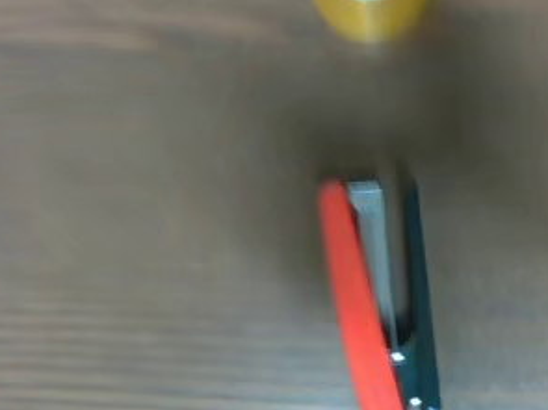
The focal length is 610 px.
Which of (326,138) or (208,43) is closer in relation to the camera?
(326,138)

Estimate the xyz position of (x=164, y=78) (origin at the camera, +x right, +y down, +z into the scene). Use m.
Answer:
(-0.046, -0.055, 0.283)

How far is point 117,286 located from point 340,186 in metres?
0.10

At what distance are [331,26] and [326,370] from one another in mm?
148

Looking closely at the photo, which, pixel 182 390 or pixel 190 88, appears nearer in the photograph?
pixel 182 390

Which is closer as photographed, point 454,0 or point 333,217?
point 333,217

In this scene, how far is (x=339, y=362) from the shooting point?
24.3 cm

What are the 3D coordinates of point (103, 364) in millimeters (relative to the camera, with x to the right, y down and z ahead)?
(-69, 67, 266)

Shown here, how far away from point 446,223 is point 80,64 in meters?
0.18

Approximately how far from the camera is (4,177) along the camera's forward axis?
29.2 cm

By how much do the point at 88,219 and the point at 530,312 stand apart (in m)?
0.19

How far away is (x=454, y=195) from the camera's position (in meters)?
0.24

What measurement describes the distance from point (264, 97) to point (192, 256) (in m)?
0.07

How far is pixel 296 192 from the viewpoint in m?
0.26

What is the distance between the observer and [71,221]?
0.28m

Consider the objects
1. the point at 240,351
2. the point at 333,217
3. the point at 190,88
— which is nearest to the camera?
the point at 333,217

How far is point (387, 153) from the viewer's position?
0.25m

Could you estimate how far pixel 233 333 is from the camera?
255mm

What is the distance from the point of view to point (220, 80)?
10.92 inches

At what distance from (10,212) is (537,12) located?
245mm

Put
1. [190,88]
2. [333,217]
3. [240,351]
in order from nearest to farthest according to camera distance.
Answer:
[333,217]
[240,351]
[190,88]

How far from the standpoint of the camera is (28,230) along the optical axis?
0.28 m

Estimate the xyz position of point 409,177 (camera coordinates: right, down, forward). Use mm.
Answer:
(57, -12, 250)
